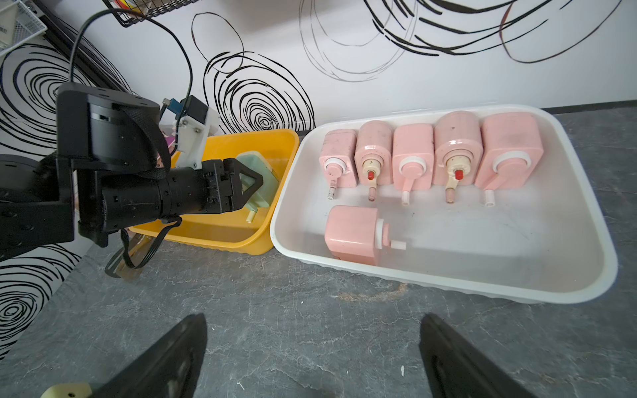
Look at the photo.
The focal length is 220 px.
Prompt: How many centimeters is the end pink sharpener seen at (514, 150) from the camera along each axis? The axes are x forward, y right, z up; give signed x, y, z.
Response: (26.0, 23.8, 5.2)

